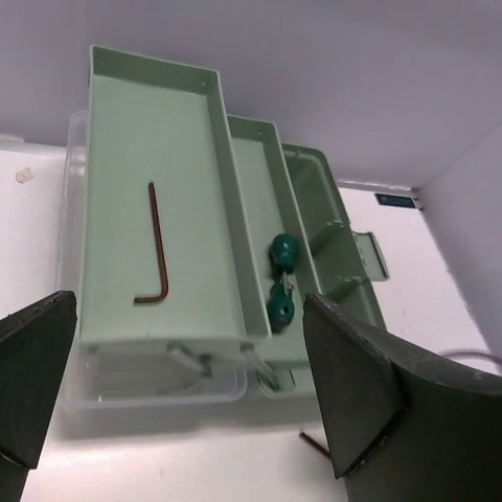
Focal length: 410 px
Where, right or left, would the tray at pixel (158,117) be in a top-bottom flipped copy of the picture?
Left.
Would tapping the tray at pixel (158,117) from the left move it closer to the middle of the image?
Yes.
